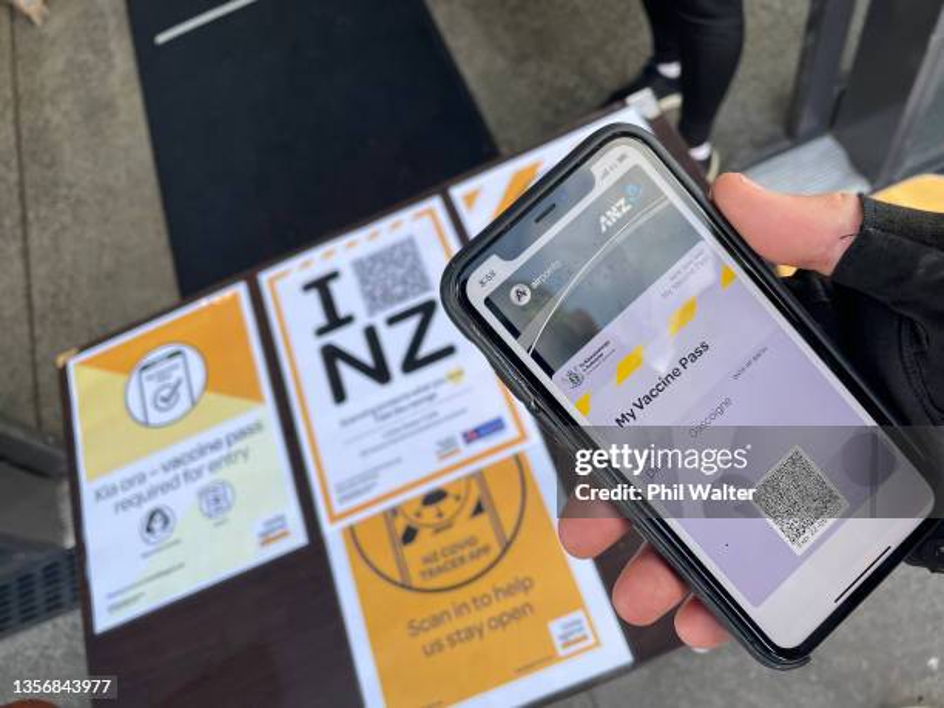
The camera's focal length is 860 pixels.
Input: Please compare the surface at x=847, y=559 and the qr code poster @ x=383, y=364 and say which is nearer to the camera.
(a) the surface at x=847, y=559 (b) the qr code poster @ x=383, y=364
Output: a
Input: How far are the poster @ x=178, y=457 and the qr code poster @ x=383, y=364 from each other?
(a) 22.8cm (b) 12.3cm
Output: a
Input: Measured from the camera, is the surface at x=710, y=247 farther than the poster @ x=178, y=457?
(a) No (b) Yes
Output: a
